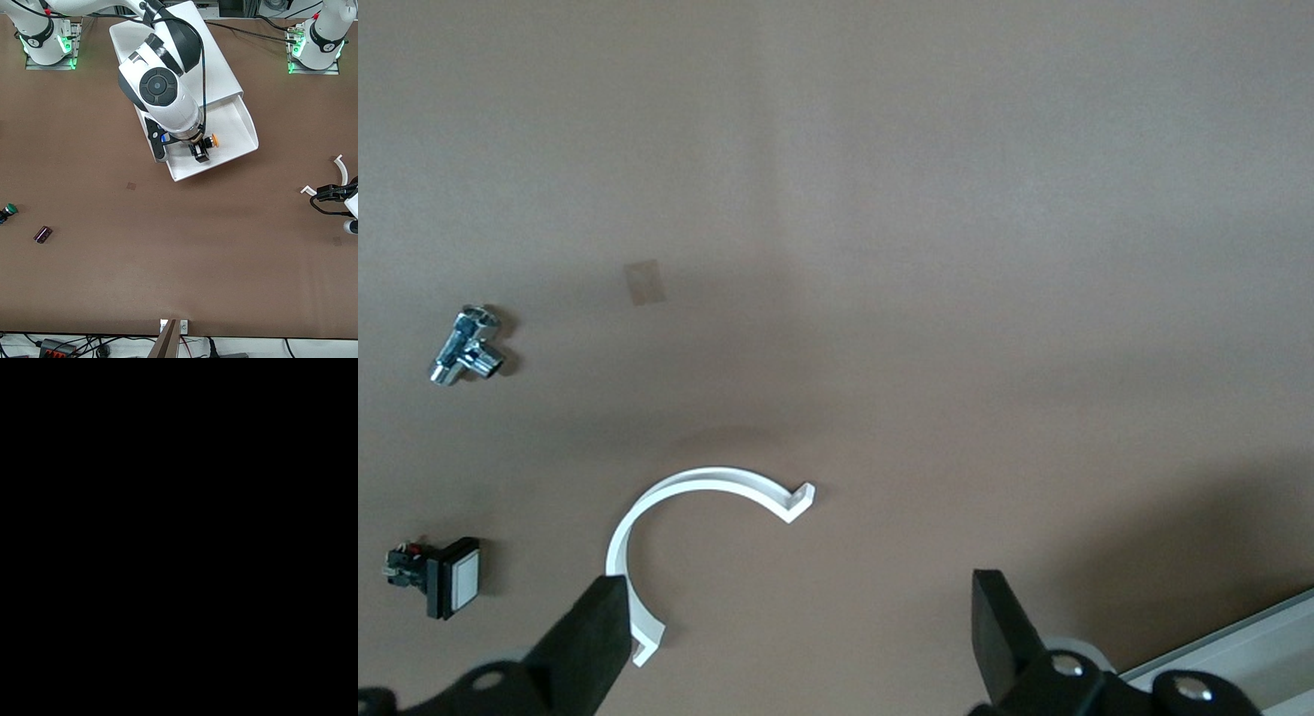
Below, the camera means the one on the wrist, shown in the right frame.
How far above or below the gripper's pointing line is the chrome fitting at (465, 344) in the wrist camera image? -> Roughly 5.6 cm up.
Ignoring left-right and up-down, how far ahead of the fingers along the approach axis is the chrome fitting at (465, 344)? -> About 23.4 cm along the axis.
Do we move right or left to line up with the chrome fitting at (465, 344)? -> Should be left.
